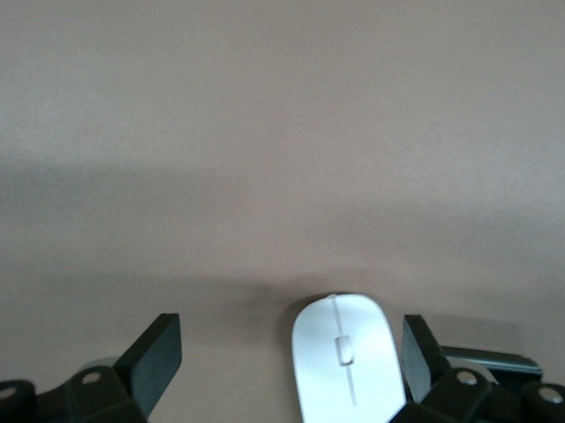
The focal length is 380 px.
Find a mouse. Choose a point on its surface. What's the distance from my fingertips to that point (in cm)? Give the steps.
Where the fingertips would meet: at (291, 336), depth ≈ 16.4 cm
Mouse: at (345, 362), depth ≈ 20.5 cm
Forward = object depth - fingertip depth = 20.5 - 16.4 = 4.1 cm
Right of the fingertips ≈ 2.7 cm
Down from the fingertips ≈ 3.0 cm
Total distance = √(forward² + right² + down²) = √(4.1² + 2.7² + 3.0²) = 5.8 cm
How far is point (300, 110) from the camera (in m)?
0.218
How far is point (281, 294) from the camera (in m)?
0.222
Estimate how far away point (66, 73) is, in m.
0.206
